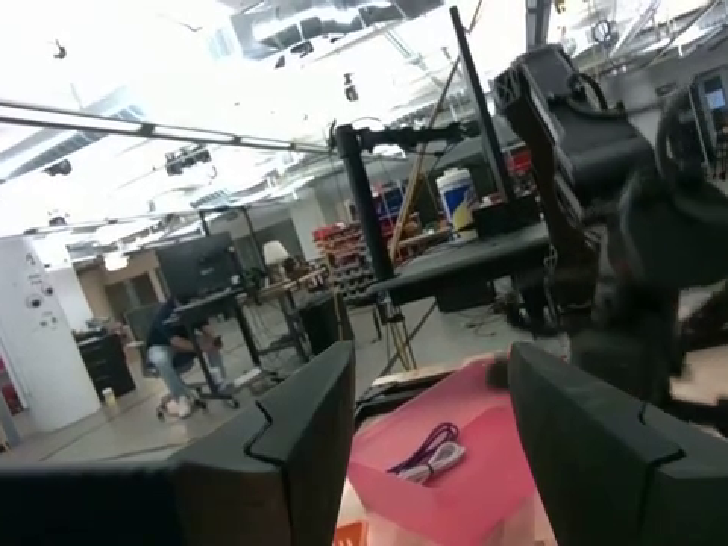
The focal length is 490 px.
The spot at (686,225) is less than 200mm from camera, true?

no

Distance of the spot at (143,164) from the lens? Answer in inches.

approximately 200.8in

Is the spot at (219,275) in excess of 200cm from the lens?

yes

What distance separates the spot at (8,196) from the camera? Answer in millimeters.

approximately 4725mm

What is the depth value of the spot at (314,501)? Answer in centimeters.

approximately 7.2cm

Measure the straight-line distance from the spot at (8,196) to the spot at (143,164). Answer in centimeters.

approximately 120.4cm

